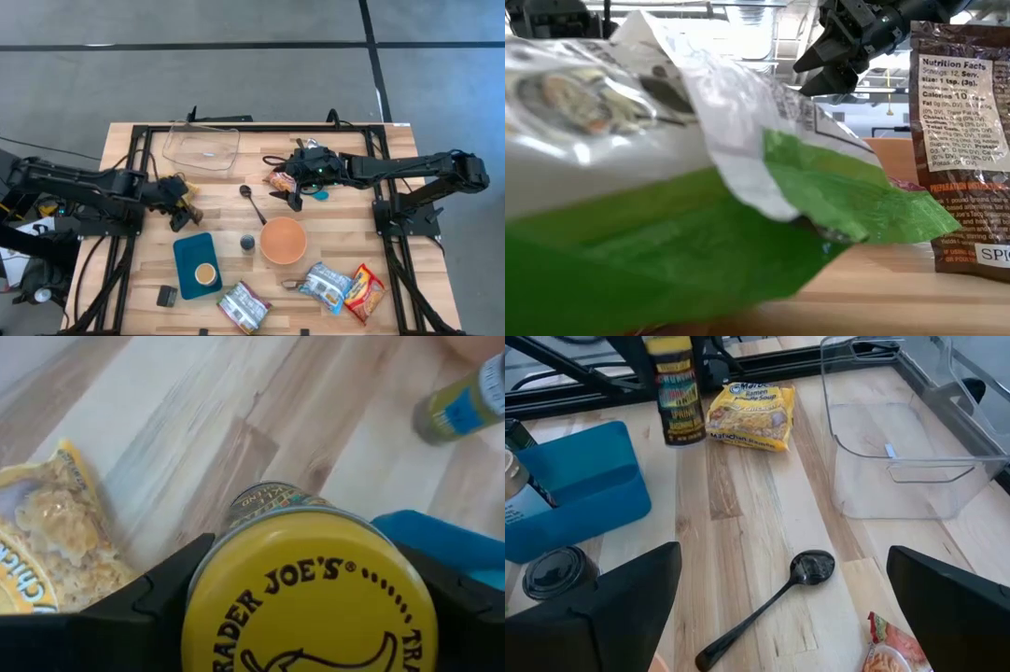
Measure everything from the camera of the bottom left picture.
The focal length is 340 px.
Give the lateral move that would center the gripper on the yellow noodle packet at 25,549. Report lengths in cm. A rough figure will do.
Left: 13 centimeters.
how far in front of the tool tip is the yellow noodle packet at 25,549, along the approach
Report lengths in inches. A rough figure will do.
2 inches.
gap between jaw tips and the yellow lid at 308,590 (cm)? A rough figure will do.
5 centimeters.
